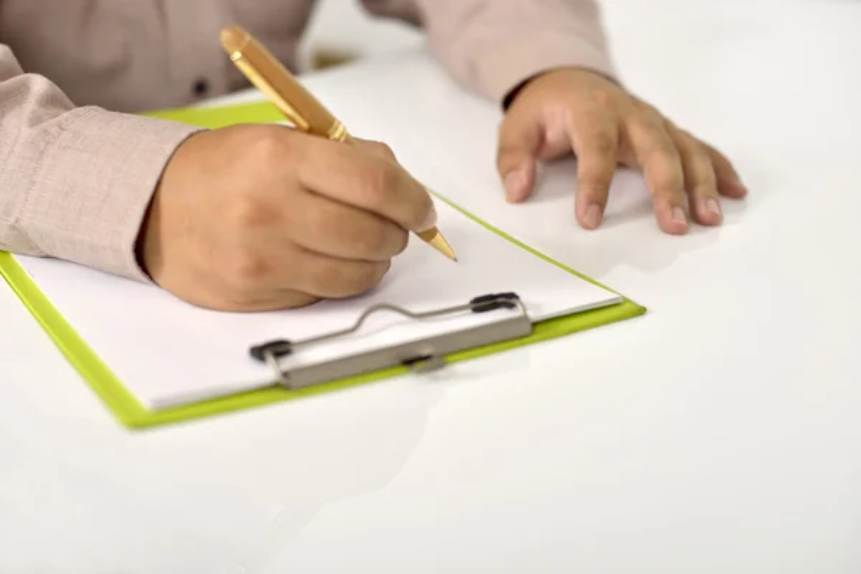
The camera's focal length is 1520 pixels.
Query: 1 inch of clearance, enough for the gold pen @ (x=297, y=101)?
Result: yes
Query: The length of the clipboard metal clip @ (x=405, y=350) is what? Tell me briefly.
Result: Roughly 4.2 inches at its longest.
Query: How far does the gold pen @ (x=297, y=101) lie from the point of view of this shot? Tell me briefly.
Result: Looks like 23.8 inches.
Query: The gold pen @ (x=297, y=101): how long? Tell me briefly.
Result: Around 5.0 inches long.
